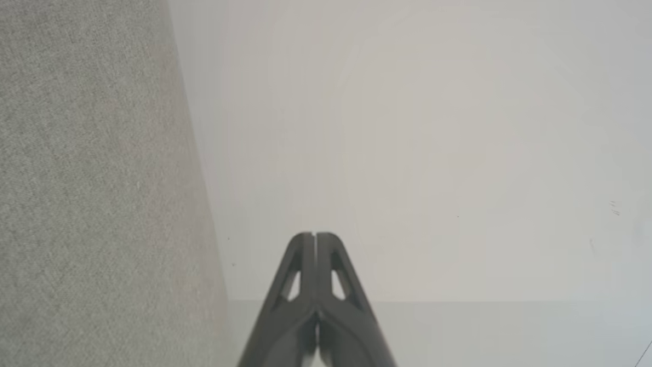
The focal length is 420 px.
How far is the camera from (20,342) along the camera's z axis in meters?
0.158

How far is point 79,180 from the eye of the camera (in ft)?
0.622

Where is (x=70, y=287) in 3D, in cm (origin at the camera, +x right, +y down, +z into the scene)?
(-11.5, 4.7, 18.4)

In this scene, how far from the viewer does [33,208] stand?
16.3 cm

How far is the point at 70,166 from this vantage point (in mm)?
184

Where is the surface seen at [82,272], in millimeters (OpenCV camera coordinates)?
(-114, 42, 192)

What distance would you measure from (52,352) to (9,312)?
1.28 inches

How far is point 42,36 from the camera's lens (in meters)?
0.166

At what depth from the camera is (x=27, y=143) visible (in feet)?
0.523

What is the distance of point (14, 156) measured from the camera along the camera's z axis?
153 millimetres

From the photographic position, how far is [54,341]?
0.574 ft

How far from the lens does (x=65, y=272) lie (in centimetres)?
18.1

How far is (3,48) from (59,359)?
0.131 metres

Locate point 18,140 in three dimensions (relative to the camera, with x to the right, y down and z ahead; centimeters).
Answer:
(-11.8, -1.7, 15.5)
